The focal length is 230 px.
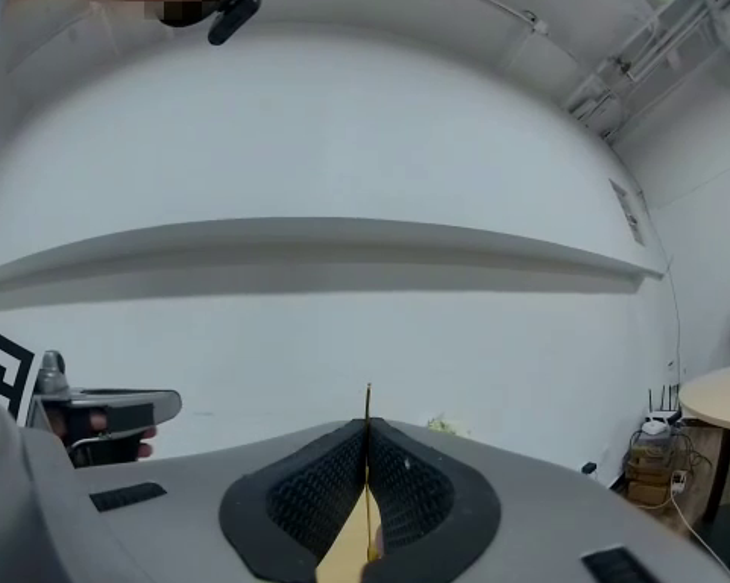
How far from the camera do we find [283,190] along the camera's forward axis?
0.55 metres

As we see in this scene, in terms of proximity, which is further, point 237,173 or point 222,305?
point 222,305

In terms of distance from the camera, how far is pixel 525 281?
89.6cm

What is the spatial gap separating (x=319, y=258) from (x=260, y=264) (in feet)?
0.60

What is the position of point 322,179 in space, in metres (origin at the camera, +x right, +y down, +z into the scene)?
(-0.113, -0.303, 0.586)

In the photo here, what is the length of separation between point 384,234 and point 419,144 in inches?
14.53

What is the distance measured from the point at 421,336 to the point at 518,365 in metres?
0.44

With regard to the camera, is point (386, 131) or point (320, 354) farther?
point (386, 131)

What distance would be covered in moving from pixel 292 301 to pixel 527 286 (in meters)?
0.96

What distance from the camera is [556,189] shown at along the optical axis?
90.8 centimetres

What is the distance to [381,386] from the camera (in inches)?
25.11

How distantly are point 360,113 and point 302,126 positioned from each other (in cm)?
22.6

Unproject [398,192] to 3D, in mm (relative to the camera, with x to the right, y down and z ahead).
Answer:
(96, -286, 632)

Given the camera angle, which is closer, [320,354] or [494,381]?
[320,354]

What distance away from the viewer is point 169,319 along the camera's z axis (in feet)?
1.79

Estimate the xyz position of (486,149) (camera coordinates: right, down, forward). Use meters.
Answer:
(0.507, -0.602, 0.828)

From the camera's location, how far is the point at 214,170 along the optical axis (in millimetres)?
518

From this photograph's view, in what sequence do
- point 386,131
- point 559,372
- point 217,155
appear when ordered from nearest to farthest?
point 217,155 → point 386,131 → point 559,372

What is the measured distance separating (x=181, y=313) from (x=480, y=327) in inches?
38.65

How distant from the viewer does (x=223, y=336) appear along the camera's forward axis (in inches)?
22.72

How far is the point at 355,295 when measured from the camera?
27.56 inches

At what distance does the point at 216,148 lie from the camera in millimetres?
534

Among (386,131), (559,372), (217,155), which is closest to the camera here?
(217,155)
